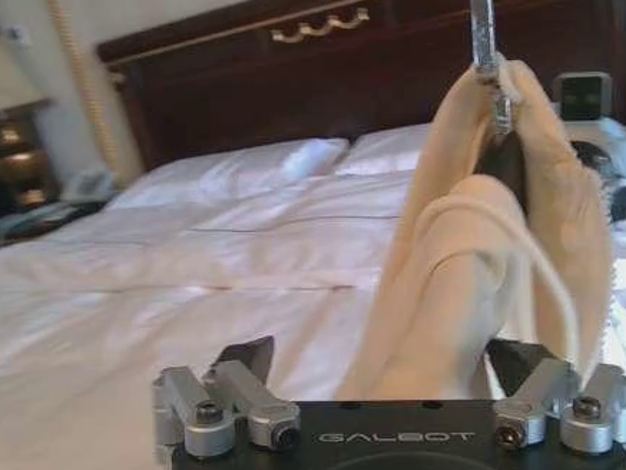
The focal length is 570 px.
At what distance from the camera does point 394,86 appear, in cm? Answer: 190.6
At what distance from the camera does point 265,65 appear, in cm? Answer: 206.7
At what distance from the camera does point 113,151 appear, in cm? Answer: 255.3
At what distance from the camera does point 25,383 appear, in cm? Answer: 97.9
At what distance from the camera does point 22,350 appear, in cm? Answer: 111.5
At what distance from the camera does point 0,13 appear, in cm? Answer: 255.0
